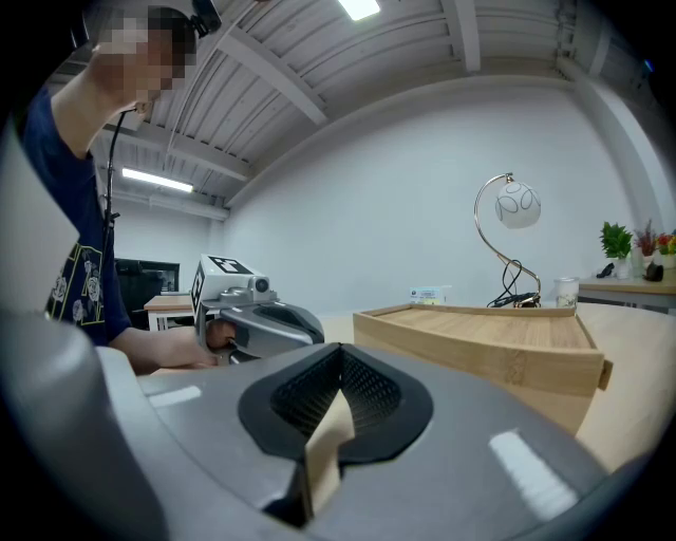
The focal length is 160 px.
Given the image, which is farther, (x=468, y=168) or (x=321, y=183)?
(x=321, y=183)

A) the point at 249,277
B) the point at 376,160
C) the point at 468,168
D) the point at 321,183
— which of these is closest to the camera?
the point at 249,277

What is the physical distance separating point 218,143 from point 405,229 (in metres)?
2.697

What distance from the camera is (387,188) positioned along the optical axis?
1194mm

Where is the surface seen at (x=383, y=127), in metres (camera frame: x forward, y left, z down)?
(1.199, -0.421, -1.342)

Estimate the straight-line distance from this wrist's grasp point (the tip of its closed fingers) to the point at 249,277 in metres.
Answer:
0.153

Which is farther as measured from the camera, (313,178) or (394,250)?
(313,178)

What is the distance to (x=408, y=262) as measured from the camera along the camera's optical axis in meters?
1.113

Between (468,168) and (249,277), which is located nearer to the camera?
(249,277)

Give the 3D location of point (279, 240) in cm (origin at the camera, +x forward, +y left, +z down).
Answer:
(182.3, 72.2, -33.0)

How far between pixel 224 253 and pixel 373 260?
9.270ft

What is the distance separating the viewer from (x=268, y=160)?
1.893 metres

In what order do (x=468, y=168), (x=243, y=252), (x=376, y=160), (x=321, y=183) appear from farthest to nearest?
1. (x=243, y=252)
2. (x=321, y=183)
3. (x=376, y=160)
4. (x=468, y=168)

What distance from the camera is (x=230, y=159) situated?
182.7cm

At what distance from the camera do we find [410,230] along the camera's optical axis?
1.107 meters

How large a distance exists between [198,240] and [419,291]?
3.832 m

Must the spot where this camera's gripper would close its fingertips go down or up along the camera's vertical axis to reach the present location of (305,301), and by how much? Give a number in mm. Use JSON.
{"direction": "down", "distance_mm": 295}

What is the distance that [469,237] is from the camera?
899 mm

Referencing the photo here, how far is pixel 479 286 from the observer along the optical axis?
863 millimetres

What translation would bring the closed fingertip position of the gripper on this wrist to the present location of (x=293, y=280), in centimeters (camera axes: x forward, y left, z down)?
(158.6, 50.2, 8.5)

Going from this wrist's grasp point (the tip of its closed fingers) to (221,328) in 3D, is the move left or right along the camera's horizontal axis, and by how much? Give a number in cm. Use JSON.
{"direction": "left", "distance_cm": 12.3}

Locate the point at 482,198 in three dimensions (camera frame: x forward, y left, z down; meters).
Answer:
(0.847, -1.003, -0.492)

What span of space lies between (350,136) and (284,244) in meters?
1.375

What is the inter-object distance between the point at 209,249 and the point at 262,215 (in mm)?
1698

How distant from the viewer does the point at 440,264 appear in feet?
3.269

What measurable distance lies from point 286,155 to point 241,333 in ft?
7.582

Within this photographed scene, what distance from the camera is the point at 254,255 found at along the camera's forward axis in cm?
209.9
